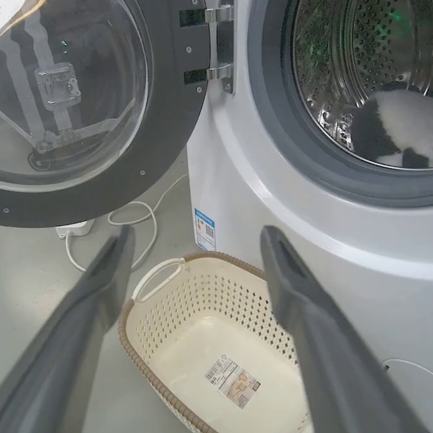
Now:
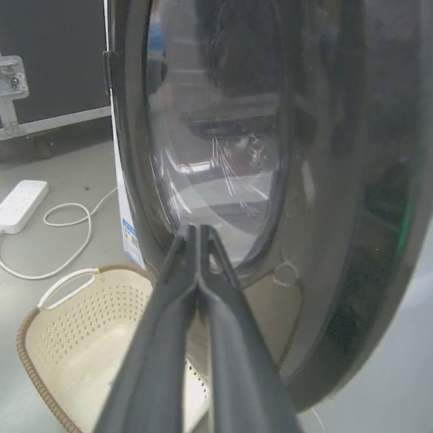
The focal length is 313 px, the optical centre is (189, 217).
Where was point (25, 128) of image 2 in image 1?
[80, 134]
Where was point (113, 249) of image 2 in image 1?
[183, 242]
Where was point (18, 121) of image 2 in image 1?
[73, 127]
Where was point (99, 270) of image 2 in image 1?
[185, 260]
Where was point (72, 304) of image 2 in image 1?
[161, 296]
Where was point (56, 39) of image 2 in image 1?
hidden
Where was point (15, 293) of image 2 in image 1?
hidden
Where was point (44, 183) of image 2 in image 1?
hidden
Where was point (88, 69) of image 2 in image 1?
hidden
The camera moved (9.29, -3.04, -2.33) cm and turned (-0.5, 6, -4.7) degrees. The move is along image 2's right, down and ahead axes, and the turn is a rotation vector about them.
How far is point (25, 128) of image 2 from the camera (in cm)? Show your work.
Match in image 1: (80, 134)
Lens distortion: small
Corrected for the turn = (80, 134) rotated by (0.5, -6, 4.7) degrees = (49, 117)
Shift in x = 49 - 25 = 24 px
Pixels from centre = 49 - 189 = -140 px
Depth = (focal length × move right - pixels from centre × move ahead) / shift = (313 × 9.29 - (-140) × (-2.33)) / 24 = (2907.77 - 326.2) / 24 = 2581.57 / 24 = 107.6 cm
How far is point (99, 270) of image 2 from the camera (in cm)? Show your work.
Match in image 1: (185, 260)
Lens distortion: small
Corrected for the turn = (185, 260) rotated by (0.5, -6, 4.7) degrees = (149, 256)
Shift in x = 149 - 99 = 50 px
Pixels from centre = 149 - 189 = -40 px
Depth = (focal length × move right - pixels from centre × move ahead) / shift = (313 × 9.29 - (-40) × (-2.33)) / 50 = (2907.77 - 93.2) / 50 = 2814.57 / 50 = 56.3 cm
